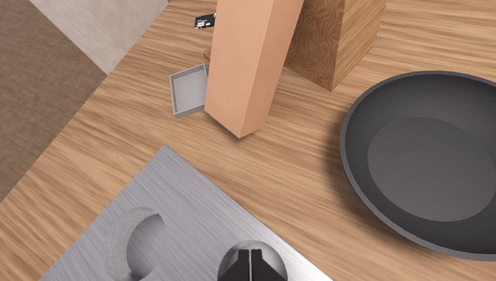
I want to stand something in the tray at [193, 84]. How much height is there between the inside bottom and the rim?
8 millimeters
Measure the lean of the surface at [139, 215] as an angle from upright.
0 degrees
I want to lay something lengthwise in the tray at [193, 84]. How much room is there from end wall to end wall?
66 millimeters
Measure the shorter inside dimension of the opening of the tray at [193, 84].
48 millimeters
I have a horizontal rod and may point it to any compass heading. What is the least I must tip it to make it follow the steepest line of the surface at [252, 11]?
56 degrees
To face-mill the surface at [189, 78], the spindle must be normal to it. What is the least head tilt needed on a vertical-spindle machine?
1 degree
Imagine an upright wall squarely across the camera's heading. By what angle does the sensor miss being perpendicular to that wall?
29 degrees
